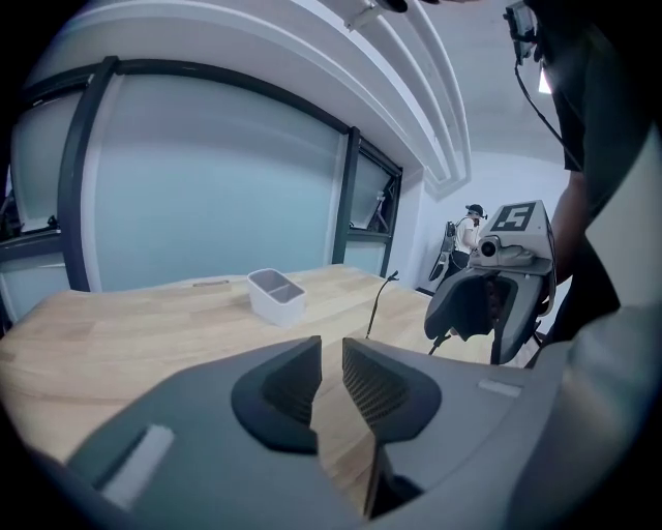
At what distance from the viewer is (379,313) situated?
435 mm

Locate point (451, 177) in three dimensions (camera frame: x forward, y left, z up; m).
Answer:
(1.965, -1.963, 1.392)

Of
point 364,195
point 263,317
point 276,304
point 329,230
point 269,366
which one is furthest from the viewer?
point 364,195

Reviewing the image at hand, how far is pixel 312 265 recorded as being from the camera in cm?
130.0

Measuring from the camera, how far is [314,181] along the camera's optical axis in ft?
3.578

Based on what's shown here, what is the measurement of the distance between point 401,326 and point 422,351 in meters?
0.095

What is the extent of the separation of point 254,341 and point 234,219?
0.785 meters

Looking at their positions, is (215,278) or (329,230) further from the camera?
(329,230)

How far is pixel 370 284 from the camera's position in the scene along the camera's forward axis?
667mm

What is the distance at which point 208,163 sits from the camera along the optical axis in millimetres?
614

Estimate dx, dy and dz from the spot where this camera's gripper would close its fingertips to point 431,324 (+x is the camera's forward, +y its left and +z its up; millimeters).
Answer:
(25, -94, -9)

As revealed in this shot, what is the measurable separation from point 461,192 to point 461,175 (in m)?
0.263

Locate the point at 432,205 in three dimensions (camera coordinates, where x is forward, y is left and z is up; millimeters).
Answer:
(2073, -1579, 891)

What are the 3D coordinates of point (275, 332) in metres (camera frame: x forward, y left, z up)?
(0.303, 0.115, -0.147)

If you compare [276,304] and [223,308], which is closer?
[276,304]

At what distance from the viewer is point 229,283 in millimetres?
485

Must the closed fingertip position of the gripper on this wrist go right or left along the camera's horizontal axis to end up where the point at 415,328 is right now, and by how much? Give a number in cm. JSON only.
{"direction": "right", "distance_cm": 21.9}

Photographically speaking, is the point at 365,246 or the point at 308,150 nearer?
the point at 308,150

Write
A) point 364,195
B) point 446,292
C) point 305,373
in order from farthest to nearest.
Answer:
point 364,195, point 446,292, point 305,373

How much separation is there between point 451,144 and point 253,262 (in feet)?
7.441

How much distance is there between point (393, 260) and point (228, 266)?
5.828 ft

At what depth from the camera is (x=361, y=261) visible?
1714 mm

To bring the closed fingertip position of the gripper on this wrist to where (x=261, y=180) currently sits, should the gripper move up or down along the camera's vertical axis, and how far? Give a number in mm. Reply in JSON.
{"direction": "up", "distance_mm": 557}

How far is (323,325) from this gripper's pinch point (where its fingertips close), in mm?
259

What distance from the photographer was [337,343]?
29.8 cm

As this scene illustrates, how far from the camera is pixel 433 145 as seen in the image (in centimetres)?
132.1

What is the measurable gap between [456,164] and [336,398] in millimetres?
2655
